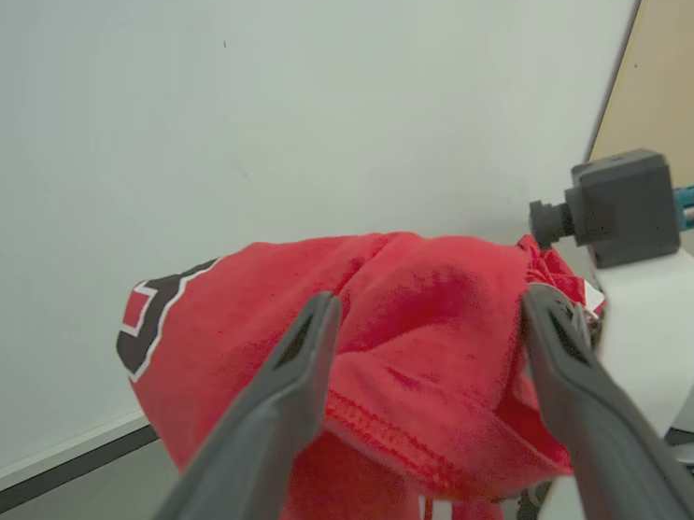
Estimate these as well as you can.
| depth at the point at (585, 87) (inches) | 53 |
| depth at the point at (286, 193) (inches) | 30 |
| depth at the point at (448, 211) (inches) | 44 |
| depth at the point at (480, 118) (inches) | 41 |
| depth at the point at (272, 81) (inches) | 27 |
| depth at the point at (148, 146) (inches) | 24 |
